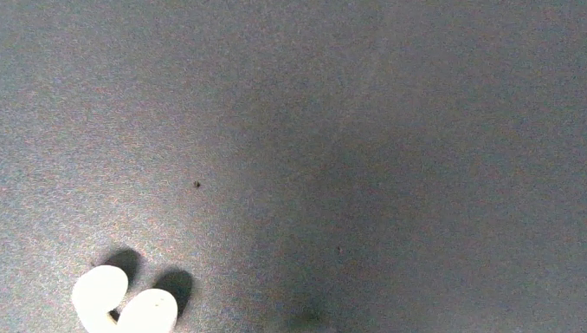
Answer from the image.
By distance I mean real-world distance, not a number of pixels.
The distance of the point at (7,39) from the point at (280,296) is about 10.1 cm.
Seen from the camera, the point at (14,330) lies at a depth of 10.5 cm.
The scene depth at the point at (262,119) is 10.1 cm.
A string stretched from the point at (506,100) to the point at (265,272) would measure 8.1 cm.
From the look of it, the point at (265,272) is 10.5 cm from the camera.
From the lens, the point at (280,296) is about 10.6 cm away.
